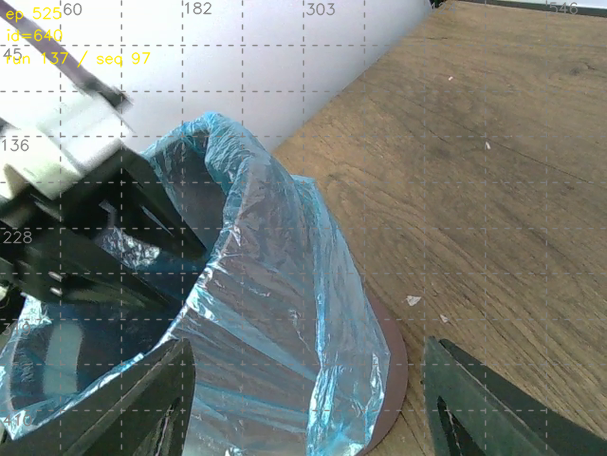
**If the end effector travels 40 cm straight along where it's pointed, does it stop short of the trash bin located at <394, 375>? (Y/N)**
N

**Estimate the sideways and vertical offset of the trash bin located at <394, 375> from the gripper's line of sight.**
right by 9.4 cm and down by 23.3 cm

